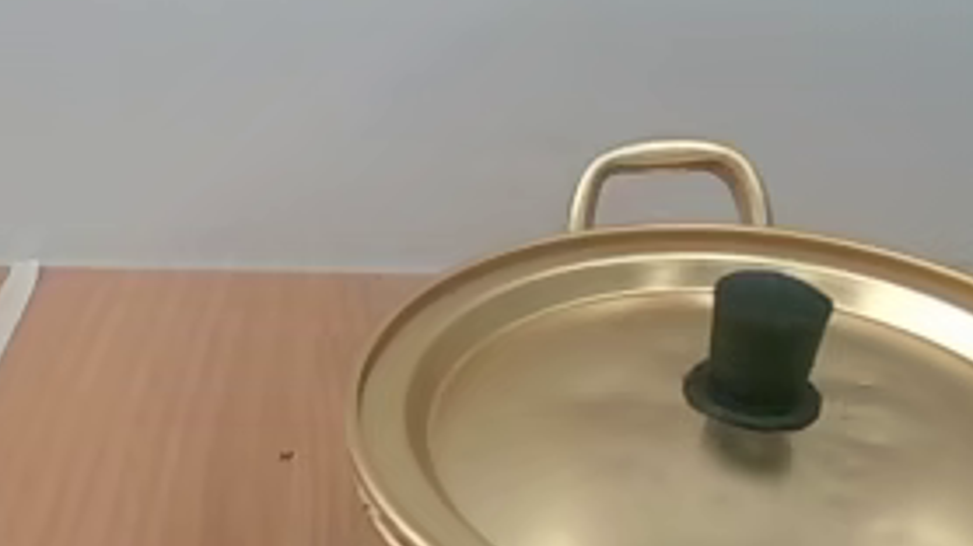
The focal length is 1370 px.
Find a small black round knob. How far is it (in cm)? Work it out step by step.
Pixel: (768, 330)
Edge pixels: (750, 429), (767, 272)
Span in the image = √((767 - 750)² + (429 - 272)²) = 158 px
Actual span ≈ 3.2 cm
Distance = focal length × actual span / span in the image = 1370 × 3.2 / 158 = 27.7 cm
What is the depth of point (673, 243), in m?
0.350
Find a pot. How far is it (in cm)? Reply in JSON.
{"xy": [782, 523], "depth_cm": 25.3}
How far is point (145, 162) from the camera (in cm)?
48.2
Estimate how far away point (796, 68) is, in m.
0.452
